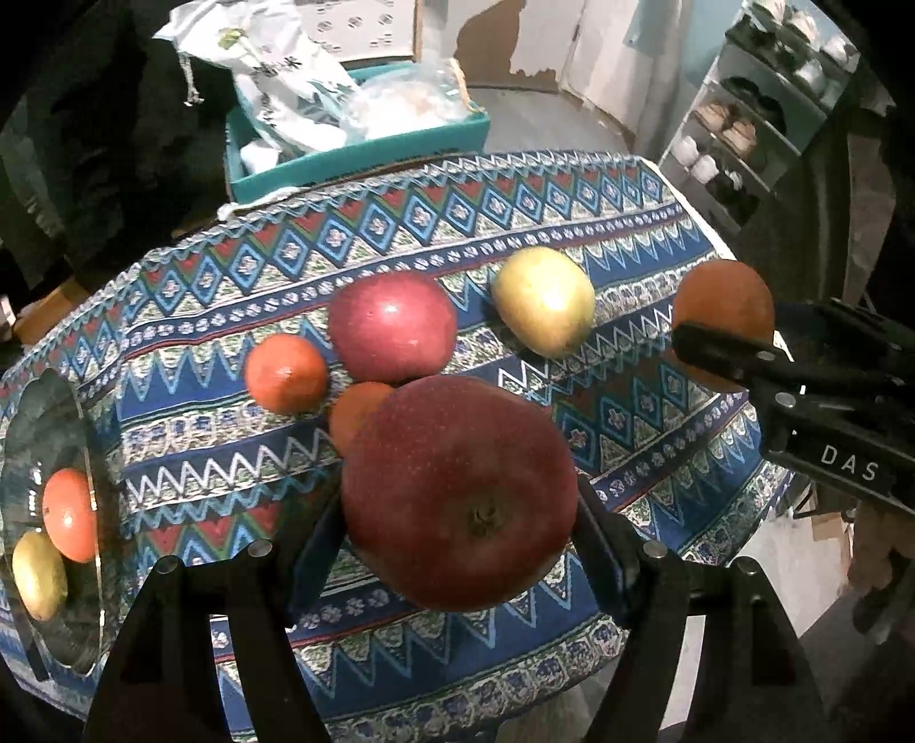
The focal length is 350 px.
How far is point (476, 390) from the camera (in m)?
0.093
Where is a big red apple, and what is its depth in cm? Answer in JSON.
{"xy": [461, 495], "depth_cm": 7.8}
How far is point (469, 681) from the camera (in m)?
0.140
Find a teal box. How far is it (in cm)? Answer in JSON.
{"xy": [366, 149], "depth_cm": 34.1}
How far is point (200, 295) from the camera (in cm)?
21.1
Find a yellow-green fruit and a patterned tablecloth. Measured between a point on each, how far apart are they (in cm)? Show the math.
Yellow-green fruit: pixel (544, 298), depth ≈ 19.8 cm
Patterned tablecloth: pixel (515, 206), depth ≈ 28.9 cm
Offset in the image plane ≈ 11.2 cm
Depth offset = 28.9 - 19.8 = 9.1 cm
Distance = sqrt(offset in the image plane^2 + depth offset^2) = sqrt(11.2^2 + 9.1^2) = 14.4 cm
